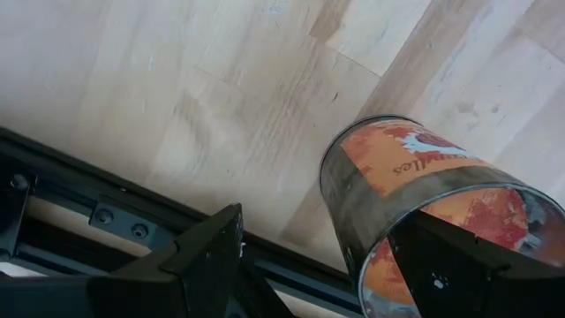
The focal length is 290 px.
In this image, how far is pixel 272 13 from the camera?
144mm

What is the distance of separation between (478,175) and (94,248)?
22.9 centimetres

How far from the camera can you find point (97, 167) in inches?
7.06

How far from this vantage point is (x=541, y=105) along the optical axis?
0.16 meters

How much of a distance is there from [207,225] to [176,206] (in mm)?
110

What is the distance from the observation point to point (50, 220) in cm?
19.3

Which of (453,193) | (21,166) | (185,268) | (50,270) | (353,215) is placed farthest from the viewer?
(50,270)

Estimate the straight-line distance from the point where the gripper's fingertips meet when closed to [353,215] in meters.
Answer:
0.02

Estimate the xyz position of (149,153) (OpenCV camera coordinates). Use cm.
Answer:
(-8.3, -0.5, 17.5)

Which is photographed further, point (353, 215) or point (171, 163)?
point (171, 163)

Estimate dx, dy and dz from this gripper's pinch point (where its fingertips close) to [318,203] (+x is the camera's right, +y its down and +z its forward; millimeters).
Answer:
(12, 9, 80)

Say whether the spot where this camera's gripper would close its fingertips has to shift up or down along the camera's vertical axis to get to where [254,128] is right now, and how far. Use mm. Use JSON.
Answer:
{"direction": "up", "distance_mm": 39}

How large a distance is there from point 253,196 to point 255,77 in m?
0.08

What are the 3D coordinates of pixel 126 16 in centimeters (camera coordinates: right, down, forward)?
(-8.1, -7.4, 14.5)

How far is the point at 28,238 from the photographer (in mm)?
181

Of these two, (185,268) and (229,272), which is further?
(229,272)

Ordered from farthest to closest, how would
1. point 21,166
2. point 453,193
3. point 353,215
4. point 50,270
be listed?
1. point 50,270
2. point 21,166
3. point 353,215
4. point 453,193

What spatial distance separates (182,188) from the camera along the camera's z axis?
0.607ft

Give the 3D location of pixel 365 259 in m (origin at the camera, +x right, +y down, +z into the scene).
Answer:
(0.026, 0.032, 0.094)

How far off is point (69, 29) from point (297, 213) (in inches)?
6.52

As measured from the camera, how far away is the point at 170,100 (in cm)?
16.3

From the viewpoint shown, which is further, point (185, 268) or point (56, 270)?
point (56, 270)

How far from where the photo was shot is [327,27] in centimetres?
14.7

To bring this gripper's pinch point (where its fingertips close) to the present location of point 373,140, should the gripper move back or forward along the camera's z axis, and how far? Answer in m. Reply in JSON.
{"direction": "forward", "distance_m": 0.029}

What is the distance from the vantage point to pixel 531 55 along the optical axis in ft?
0.50

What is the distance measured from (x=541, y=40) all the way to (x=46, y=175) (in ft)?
0.91

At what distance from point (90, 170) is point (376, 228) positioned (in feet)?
0.56
